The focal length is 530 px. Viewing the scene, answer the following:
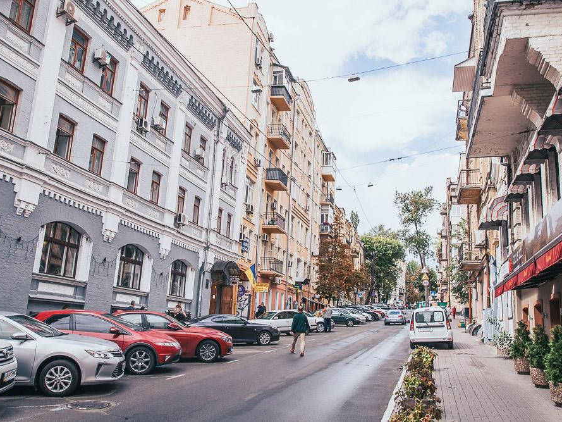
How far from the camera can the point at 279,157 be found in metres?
43.9

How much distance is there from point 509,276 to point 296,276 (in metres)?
35.5

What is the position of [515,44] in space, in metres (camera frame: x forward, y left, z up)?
(12.98, -5.80, 4.11)

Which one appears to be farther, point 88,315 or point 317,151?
point 317,151

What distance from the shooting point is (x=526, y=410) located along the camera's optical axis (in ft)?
30.3

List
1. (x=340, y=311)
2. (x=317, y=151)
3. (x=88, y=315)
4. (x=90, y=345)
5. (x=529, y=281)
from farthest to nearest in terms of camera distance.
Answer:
(x=317, y=151)
(x=340, y=311)
(x=529, y=281)
(x=88, y=315)
(x=90, y=345)

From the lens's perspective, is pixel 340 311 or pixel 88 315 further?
pixel 340 311

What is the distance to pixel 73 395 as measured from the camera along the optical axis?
9.97 m

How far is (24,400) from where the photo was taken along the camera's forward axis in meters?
9.36

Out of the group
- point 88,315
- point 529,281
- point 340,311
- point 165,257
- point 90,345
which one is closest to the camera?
point 90,345

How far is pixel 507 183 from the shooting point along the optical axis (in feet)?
69.6

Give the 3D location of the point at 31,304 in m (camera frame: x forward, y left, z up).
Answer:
(15.92, 7.46, -2.78)

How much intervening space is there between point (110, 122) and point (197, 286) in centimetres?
1056

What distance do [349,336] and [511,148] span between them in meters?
15.7

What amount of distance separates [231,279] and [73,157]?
559 inches

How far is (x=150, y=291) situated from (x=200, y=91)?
10508 mm

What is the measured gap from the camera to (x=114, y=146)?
20.3 metres

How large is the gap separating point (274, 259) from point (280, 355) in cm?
2204

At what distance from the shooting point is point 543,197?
1606 centimetres

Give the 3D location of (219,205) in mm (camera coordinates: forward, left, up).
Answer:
(30546, 3569, 291)

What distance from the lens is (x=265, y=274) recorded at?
39.3 m

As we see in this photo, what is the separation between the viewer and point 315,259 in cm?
5670

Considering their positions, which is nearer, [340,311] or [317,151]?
[340,311]
